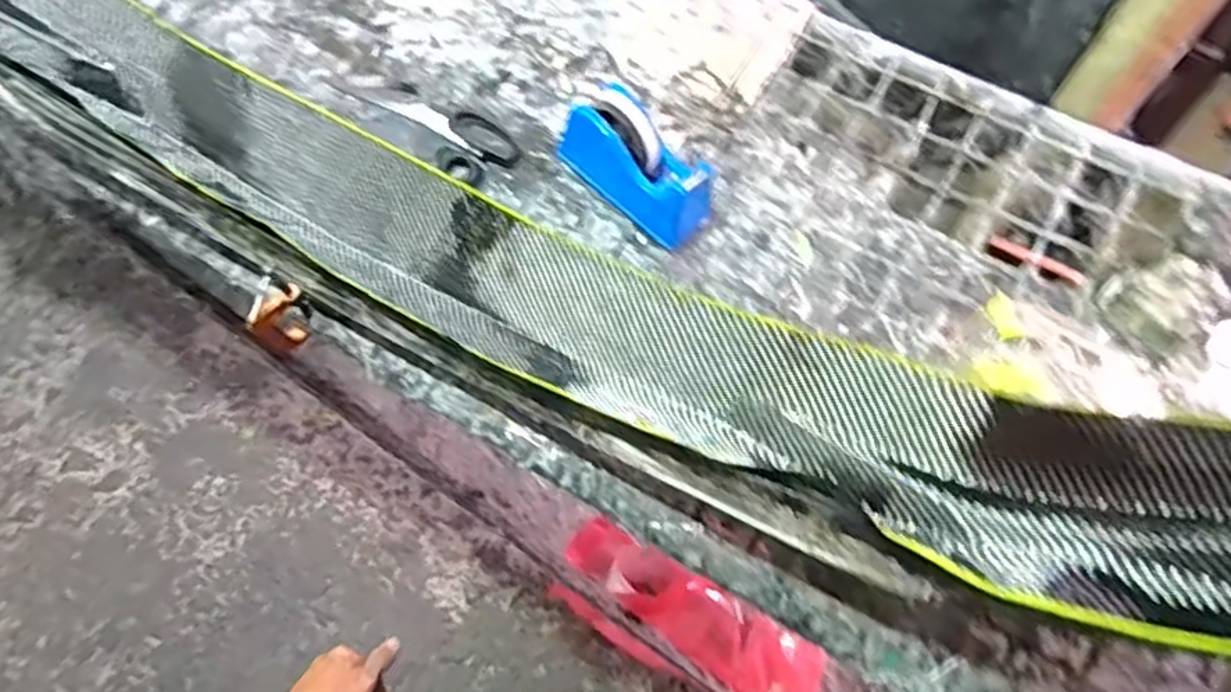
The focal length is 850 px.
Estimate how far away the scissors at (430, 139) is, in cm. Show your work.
Opposite edges: (334, 84), (488, 172)
True size across the line of sight ≈ 19.2 cm
Size in the image = √((488 − 334)² + (172 − 84)²) = 177 px
Depth = focal length × true size / size in the image = 850 × 19.2 / 177 = 92.2 cm
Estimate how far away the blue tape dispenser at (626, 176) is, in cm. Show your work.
Opposite edges: (572, 103), (704, 225)
True size across the line of sight ≈ 17.5 cm
Size in the image = √((704 − 572)² + (225 − 103)²) = 180 px
Depth = focal length × true size / size in the image = 850 × 17.5 / 180 = 82.6 cm
